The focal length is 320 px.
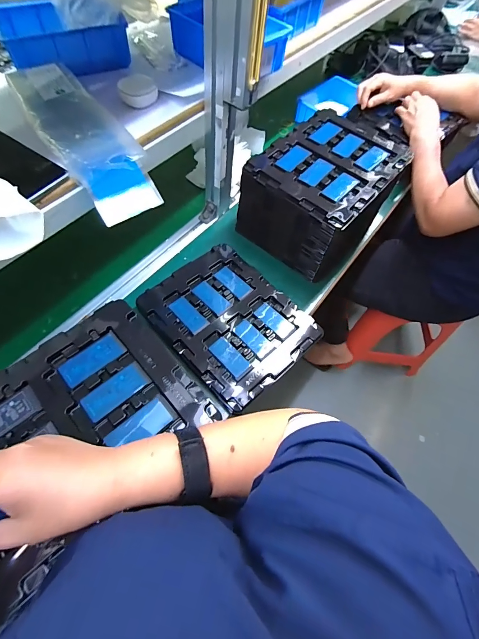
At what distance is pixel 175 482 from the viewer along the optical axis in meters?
0.262

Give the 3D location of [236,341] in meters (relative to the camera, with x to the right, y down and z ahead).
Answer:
(-0.004, 0.038, 0.562)

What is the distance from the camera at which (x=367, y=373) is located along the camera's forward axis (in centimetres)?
152.3

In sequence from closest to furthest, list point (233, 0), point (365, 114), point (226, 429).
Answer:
point (226, 429) → point (233, 0) → point (365, 114)

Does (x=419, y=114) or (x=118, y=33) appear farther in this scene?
(x=419, y=114)

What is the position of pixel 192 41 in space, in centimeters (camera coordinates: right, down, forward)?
(-9.1, -53.4, 61.6)

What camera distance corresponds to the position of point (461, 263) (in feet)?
2.727

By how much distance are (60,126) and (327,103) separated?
852 mm

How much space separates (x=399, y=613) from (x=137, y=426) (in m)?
0.295

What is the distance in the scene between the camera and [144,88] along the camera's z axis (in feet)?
1.738

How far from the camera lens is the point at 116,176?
451mm

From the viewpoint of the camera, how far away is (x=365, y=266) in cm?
100.0

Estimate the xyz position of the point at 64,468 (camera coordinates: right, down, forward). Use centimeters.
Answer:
(-13.1, 11.2, 24.0)

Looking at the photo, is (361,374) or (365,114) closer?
(365,114)

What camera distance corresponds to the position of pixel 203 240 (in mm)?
716

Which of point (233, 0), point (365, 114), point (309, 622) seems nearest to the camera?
point (309, 622)

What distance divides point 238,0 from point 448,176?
2.005ft

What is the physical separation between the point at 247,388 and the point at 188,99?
0.498m

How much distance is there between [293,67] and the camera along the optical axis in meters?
0.705

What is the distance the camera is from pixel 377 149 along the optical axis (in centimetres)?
63.8

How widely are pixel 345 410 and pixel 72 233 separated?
1.298 m

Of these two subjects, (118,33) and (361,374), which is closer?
(118,33)

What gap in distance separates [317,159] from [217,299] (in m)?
0.334
